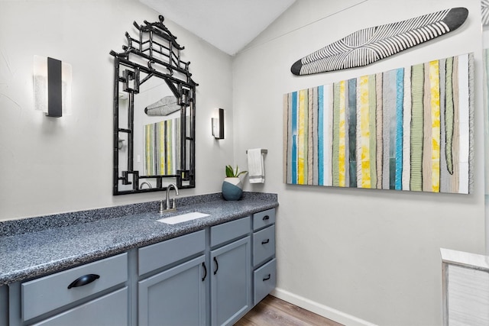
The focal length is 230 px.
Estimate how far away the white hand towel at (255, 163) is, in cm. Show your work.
Edges: (256, 148), (256, 183)
Physical span ≈ 36.9 cm
Span in pixels = 183 - 148 = 35 px
Distance from the camera = focal length * physical span / span in pixels = 230 * 36.9 / 35 = 242.5 cm
